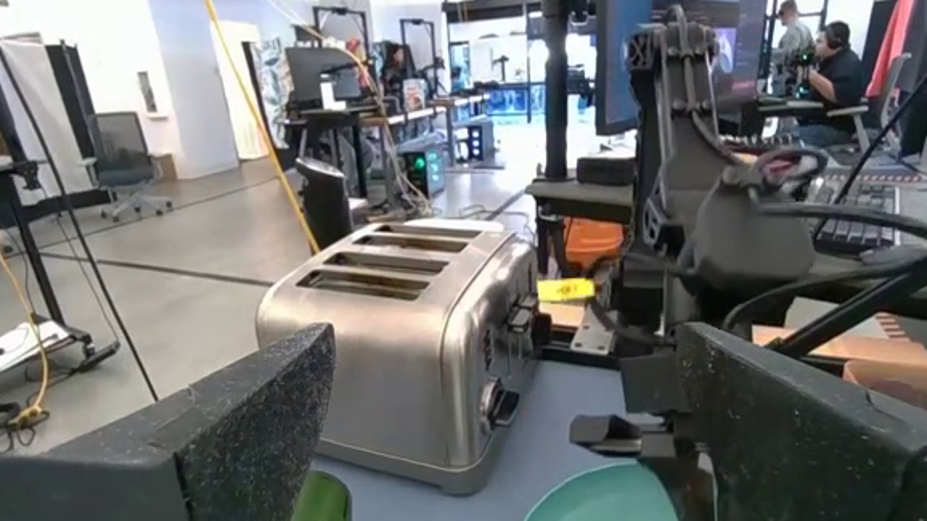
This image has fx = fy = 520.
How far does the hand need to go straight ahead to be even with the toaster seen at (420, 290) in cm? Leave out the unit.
37

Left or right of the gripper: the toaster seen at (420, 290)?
left

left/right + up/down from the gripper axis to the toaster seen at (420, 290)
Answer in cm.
6 left and 14 down

